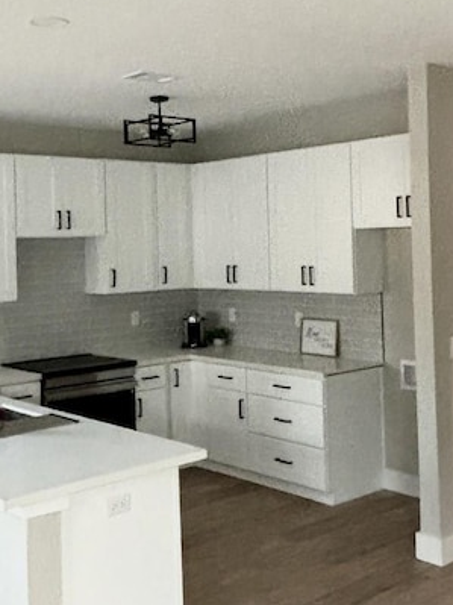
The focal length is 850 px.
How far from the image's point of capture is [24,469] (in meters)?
3.25

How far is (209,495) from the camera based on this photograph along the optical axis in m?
5.86

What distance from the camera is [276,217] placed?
601 centimetres

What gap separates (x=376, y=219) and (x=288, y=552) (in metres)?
2.07

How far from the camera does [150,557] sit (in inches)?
138

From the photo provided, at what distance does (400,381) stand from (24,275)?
2.75 metres

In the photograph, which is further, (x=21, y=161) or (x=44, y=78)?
(x=21, y=161)

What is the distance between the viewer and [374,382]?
19.0ft

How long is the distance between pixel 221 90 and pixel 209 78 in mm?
399

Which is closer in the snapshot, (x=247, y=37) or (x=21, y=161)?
(x=247, y=37)

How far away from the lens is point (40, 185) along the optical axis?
19.2 feet

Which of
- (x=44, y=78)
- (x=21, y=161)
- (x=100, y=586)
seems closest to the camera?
(x=100, y=586)

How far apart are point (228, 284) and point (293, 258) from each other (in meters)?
0.72

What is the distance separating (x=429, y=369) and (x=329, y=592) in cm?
122

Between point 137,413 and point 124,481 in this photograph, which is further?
point 137,413

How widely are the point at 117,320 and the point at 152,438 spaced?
304 cm

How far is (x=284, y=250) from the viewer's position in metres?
5.98

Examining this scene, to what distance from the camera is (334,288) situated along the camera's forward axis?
224 inches

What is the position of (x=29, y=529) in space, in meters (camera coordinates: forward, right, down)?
(3.08, -0.70, 0.80)

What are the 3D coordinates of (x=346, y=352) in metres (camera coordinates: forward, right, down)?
(6.01, 0.84, 0.34)

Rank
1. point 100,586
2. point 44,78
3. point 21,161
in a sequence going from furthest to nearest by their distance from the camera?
1. point 21,161
2. point 44,78
3. point 100,586

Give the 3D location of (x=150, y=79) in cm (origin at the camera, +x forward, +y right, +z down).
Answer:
(449, -41, -120)

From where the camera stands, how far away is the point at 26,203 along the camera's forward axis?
5771 millimetres
